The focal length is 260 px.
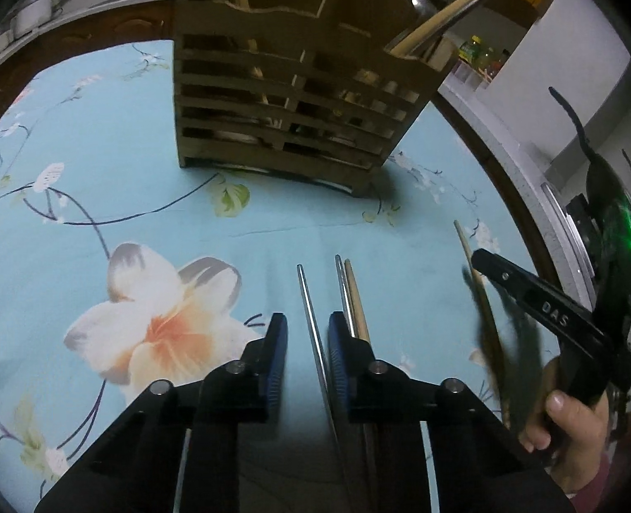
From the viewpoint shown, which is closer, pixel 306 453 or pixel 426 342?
pixel 306 453

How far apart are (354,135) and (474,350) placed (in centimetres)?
18.5

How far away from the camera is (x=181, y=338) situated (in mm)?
108

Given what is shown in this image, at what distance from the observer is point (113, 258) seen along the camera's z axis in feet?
0.36

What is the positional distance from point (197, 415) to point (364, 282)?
125 mm

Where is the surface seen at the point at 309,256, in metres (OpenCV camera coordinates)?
(-0.004, 0.000, 0.155)

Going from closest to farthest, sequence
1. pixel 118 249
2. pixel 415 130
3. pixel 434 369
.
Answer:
pixel 118 249
pixel 434 369
pixel 415 130

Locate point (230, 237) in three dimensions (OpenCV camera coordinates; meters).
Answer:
(-0.049, -0.011, 0.142)

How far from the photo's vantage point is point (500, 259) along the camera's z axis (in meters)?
0.16

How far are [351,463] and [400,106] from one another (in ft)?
0.67

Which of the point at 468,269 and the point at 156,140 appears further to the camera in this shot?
the point at 468,269

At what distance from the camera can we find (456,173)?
11.52 inches

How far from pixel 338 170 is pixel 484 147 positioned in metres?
0.40

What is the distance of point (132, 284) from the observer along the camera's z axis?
4.30 inches

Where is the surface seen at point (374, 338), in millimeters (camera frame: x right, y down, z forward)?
(35, 49, 144)

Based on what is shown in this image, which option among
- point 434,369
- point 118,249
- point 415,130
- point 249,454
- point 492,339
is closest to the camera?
point 249,454

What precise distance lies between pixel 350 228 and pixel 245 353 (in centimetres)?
11.4

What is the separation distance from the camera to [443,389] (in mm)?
71

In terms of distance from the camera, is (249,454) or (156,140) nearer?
(249,454)

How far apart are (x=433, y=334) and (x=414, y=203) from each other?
11.9 centimetres

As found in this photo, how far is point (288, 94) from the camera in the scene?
0.12 meters

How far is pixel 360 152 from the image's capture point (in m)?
0.16

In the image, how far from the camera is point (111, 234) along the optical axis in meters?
0.11
